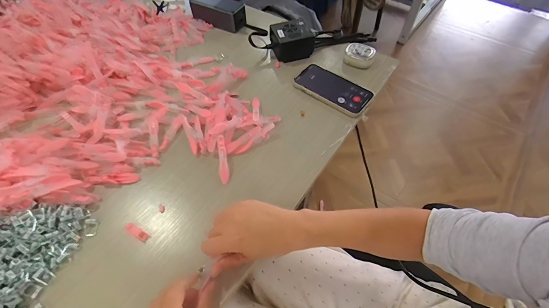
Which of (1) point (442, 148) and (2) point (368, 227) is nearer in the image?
(2) point (368, 227)

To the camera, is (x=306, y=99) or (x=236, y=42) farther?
(x=236, y=42)

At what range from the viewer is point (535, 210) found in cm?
137.6

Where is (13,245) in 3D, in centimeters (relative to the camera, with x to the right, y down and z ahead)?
(-33.0, 11.6, 35.2)

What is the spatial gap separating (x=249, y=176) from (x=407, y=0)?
8.204 feet

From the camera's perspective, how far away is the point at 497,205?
4.467 ft

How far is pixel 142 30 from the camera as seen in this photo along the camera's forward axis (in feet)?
2.022

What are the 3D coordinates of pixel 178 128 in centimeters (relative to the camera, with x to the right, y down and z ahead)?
(-16.3, -4.3, 47.3)

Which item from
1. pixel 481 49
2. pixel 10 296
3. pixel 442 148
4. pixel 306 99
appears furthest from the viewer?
pixel 481 49

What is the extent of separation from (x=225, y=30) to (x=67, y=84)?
0.344 meters

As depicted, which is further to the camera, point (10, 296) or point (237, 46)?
point (237, 46)

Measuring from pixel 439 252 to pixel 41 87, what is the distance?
71.6cm

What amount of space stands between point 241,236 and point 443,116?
1.578 metres

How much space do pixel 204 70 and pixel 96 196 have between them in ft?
1.004

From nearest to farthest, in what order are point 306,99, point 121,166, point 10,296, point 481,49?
point 10,296 < point 121,166 < point 306,99 < point 481,49

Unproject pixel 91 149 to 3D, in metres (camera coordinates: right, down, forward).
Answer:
(-0.292, -0.008, 0.443)

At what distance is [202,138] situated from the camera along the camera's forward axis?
1.495 ft

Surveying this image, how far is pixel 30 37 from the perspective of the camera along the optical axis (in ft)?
1.839

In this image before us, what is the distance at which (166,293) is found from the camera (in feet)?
0.934

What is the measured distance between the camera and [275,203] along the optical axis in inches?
16.12

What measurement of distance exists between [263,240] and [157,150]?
0.246 m

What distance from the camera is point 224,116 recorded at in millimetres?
471

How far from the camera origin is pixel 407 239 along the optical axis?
1.182 feet
